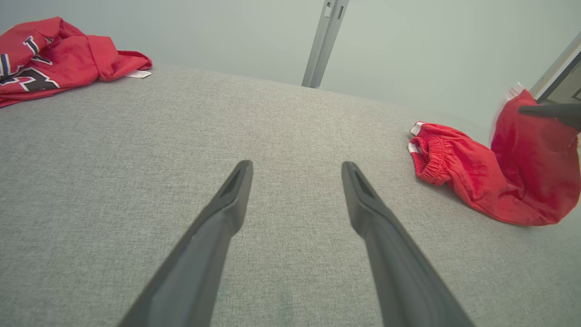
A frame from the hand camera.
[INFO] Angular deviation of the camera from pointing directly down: 44 degrees
